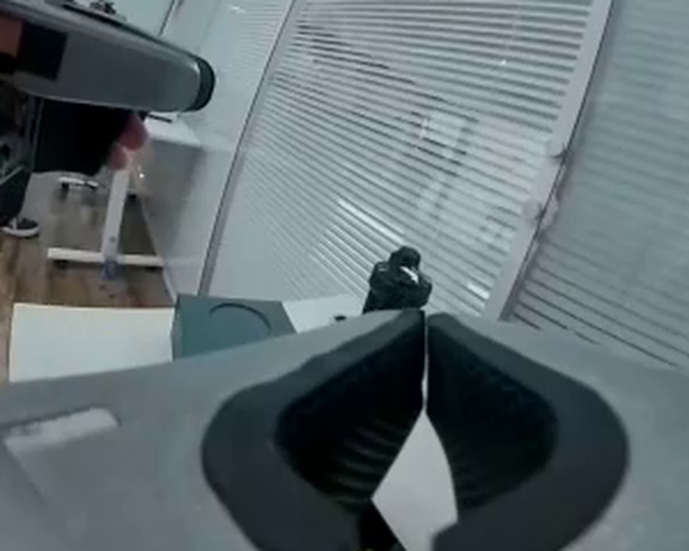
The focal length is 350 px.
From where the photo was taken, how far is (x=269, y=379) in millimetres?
80

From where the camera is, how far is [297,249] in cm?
102.0

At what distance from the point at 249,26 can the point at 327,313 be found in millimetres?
1385

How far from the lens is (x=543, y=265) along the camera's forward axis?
1.646 feet

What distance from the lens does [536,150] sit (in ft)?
1.592

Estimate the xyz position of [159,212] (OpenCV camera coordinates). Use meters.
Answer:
(-1.148, -0.323, 2.086)

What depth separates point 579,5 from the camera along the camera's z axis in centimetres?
36.9

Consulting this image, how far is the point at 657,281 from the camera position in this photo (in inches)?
14.78

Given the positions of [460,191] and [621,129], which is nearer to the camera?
[621,129]

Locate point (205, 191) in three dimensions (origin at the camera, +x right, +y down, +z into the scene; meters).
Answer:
(-0.639, -0.346, 1.542)

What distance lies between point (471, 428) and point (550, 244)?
1.606 ft

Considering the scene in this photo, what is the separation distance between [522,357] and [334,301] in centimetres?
67.8

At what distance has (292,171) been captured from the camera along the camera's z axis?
102.6cm

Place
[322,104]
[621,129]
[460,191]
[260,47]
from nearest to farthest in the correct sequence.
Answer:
[621,129] → [460,191] → [322,104] → [260,47]

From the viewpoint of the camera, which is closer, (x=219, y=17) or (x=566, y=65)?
(x=566, y=65)

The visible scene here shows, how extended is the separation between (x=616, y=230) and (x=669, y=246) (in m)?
0.079

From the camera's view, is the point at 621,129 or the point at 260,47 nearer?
the point at 621,129

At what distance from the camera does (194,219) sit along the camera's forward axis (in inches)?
64.38

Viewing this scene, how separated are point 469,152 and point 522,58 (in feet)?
0.672

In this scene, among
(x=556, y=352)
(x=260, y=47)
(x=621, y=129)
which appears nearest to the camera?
(x=556, y=352)

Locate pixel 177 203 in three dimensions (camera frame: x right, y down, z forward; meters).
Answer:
(-0.907, -0.340, 1.830)

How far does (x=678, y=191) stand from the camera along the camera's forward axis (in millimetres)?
332

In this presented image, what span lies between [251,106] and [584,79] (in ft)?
3.868
